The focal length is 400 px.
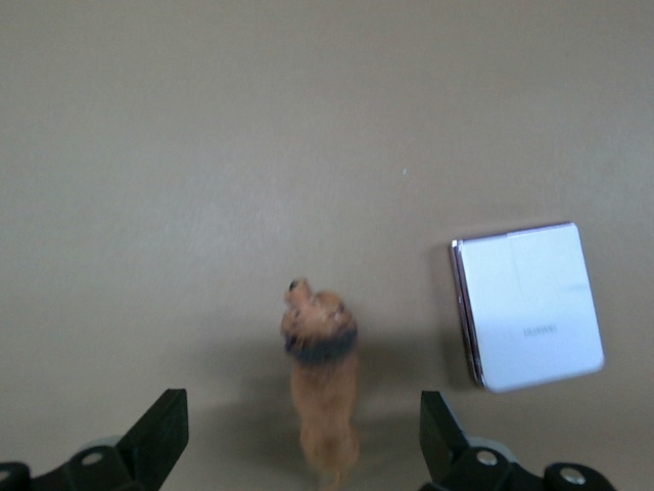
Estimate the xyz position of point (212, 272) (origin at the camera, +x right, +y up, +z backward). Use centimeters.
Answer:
(-6.8, -1.3, -22.6)

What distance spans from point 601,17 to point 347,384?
277 millimetres

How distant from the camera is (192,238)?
227 mm

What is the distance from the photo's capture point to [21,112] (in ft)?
0.74

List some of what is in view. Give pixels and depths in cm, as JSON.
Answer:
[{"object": "small orange-brown lion statue", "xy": [323, 393], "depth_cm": 16.9}]

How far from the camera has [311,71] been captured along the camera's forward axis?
23.8 cm

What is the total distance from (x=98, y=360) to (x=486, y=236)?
0.765 feet

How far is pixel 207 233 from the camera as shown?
22.8 centimetres

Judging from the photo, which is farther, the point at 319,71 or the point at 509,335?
the point at 319,71

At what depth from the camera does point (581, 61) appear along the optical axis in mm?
249

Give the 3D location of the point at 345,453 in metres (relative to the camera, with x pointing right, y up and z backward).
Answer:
(0.008, -0.099, -0.191)

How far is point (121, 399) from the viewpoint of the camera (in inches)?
8.60

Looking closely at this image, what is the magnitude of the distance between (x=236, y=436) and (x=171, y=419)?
9.7cm

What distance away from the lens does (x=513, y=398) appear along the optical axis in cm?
23.1

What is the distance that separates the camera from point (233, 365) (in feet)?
0.73

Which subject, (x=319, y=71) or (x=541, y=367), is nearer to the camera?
(x=541, y=367)

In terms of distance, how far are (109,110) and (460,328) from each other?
0.793ft
